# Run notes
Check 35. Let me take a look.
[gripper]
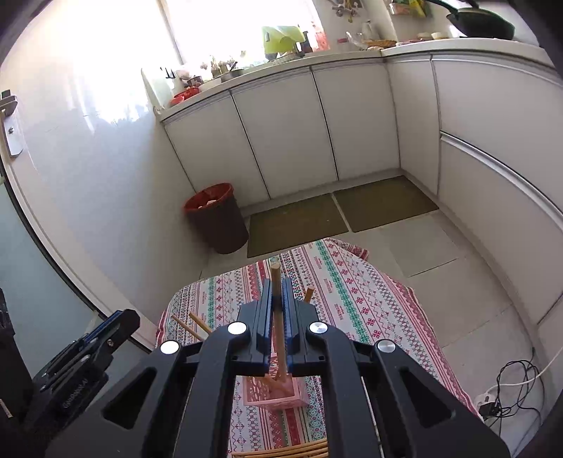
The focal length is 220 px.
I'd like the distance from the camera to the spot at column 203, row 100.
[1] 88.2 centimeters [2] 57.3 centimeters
1
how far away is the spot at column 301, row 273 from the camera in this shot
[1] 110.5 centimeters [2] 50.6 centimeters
2
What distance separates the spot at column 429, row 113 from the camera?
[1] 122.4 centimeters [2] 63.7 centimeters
2
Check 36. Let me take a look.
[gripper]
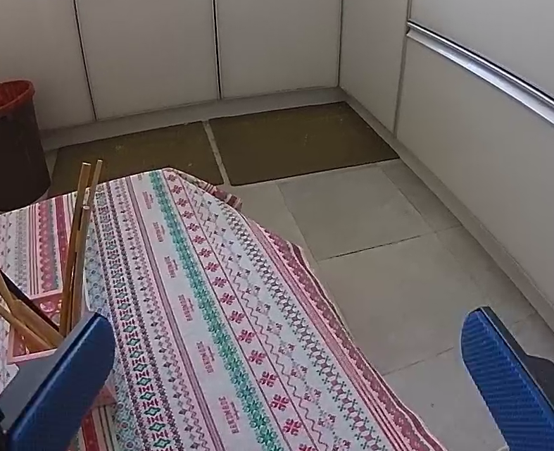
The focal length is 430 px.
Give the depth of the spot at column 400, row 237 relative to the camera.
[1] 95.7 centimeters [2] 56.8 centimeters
1
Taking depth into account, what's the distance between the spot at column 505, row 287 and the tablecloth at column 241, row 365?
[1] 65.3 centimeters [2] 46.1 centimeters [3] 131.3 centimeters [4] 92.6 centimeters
1
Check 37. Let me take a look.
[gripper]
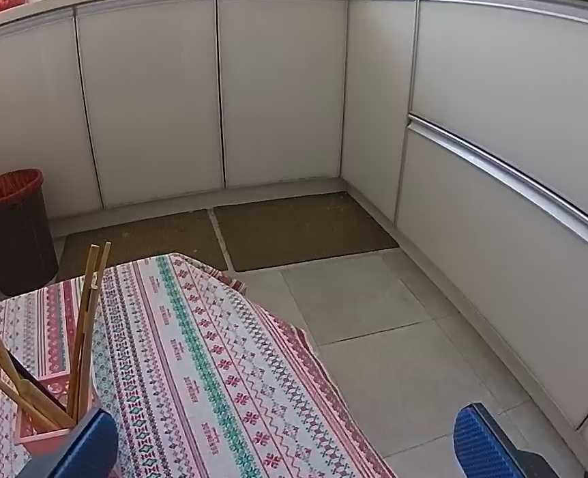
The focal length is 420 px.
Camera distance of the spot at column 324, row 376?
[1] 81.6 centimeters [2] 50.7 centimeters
2
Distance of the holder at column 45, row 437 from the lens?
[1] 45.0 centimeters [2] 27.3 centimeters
2
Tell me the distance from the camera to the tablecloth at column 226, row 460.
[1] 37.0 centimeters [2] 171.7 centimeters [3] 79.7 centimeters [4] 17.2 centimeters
1
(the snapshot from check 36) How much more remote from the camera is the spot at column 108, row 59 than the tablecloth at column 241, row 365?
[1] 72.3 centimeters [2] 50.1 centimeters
1
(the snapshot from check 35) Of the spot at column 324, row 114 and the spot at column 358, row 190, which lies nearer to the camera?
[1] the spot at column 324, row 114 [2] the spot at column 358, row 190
1
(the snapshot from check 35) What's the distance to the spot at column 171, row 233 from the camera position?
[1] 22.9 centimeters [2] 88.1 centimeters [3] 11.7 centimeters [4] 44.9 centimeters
2
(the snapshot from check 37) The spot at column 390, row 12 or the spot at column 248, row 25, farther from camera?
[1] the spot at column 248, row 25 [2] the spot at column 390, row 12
1
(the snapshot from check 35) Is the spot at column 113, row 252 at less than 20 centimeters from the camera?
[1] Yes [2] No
2
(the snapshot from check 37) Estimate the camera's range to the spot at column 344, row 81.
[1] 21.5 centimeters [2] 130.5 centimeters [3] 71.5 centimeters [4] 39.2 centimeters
2
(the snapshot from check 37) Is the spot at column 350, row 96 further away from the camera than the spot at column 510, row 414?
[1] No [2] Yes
2
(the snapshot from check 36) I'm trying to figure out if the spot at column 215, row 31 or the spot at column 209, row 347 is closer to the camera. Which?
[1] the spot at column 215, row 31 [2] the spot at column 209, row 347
2
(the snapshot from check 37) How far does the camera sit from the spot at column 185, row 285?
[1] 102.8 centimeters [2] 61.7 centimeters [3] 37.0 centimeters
2
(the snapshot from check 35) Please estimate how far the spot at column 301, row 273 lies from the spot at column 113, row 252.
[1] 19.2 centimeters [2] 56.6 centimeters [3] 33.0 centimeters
2
